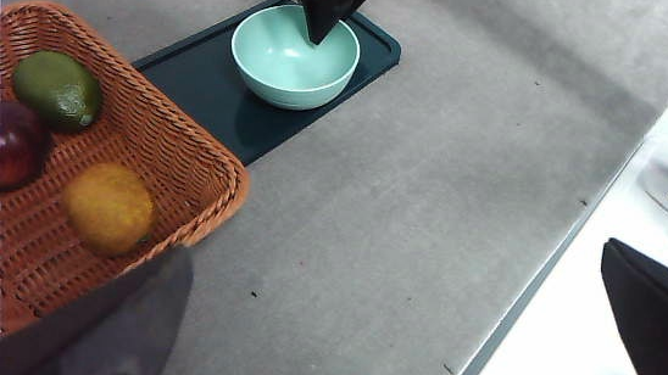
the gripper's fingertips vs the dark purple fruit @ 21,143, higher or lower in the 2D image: Lower
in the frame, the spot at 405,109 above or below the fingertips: Above
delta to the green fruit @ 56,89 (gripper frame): Left: 27.5 cm / down: 5.9 cm / forward: 32.1 cm
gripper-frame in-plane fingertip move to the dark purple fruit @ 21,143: Left: 28.1 cm / down: 8.7 cm
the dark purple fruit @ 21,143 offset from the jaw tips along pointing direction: 27.6 cm
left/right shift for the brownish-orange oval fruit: Left: 20.7 cm
